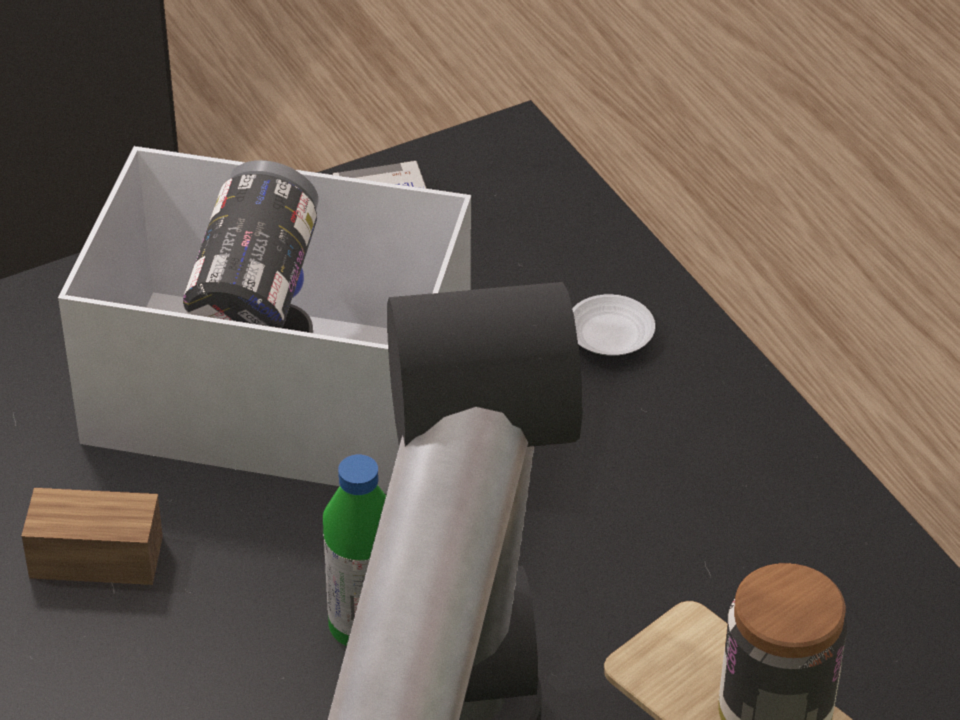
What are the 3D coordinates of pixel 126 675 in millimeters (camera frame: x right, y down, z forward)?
(-278, 248, 1971)

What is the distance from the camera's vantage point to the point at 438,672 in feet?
4.754

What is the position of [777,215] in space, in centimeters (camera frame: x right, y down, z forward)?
(43.4, -21.1, 365.4)

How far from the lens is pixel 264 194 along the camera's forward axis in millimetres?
2070

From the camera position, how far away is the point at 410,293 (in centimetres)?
222.2

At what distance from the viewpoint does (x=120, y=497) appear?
6.690ft

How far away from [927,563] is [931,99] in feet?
6.265

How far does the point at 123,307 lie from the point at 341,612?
307 millimetres

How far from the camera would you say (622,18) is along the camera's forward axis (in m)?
4.002

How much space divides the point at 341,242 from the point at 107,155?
133.0 centimetres

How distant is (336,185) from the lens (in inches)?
84.78

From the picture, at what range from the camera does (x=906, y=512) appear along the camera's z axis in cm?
210.3

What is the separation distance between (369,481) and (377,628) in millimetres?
431

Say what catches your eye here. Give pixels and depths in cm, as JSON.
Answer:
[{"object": "block", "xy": [92, 536], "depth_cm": 200.8}]

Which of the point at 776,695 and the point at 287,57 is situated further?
the point at 287,57

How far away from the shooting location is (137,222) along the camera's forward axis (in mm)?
2208

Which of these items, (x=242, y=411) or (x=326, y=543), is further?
(x=242, y=411)

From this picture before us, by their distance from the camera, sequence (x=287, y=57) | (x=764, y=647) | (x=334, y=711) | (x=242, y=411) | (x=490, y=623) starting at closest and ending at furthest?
(x=334, y=711), (x=764, y=647), (x=490, y=623), (x=242, y=411), (x=287, y=57)
